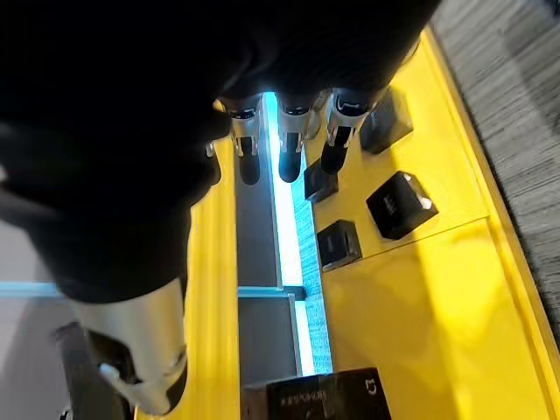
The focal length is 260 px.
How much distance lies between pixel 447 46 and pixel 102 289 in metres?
0.929

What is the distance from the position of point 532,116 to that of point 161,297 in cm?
74.5

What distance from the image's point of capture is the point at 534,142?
1.675ft

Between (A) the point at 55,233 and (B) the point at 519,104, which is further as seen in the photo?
(B) the point at 519,104

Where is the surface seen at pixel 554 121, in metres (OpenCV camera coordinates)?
(0.535, -0.189, 0.485)

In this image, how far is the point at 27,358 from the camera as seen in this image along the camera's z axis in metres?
0.706

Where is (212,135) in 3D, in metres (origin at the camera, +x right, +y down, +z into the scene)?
(-0.012, -0.018, 0.055)

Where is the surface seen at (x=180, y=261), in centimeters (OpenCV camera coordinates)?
(-2.5, 1.1, 7.3)

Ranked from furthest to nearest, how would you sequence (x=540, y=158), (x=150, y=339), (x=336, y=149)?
(x=540, y=158)
(x=336, y=149)
(x=150, y=339)

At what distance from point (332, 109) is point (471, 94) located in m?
0.716

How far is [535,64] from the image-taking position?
52.1 cm

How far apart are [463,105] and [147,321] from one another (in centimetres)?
79.6

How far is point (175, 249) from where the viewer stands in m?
0.067

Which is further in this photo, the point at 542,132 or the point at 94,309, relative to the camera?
the point at 542,132

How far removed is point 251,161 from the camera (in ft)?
0.487

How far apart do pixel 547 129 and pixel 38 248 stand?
747 millimetres

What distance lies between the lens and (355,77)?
0.065m

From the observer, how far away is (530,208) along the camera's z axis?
500 mm

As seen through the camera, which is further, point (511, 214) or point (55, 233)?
point (511, 214)

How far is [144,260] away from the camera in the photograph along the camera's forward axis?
64mm

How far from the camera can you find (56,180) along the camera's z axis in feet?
0.158

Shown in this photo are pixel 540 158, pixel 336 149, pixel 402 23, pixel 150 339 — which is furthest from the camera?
pixel 540 158

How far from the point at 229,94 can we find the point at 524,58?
77.4cm
